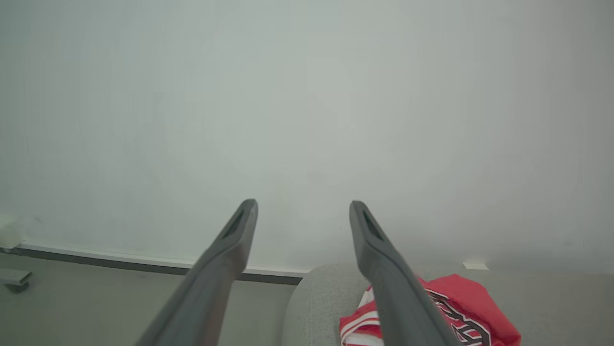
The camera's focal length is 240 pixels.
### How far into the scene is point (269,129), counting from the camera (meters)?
0.583 m.

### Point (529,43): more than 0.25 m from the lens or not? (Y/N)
Y.

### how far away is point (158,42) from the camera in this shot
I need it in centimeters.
50.0 cm.

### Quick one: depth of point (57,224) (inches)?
29.3 in.

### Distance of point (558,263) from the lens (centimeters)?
74.2 cm.

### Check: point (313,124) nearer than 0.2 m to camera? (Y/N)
N.

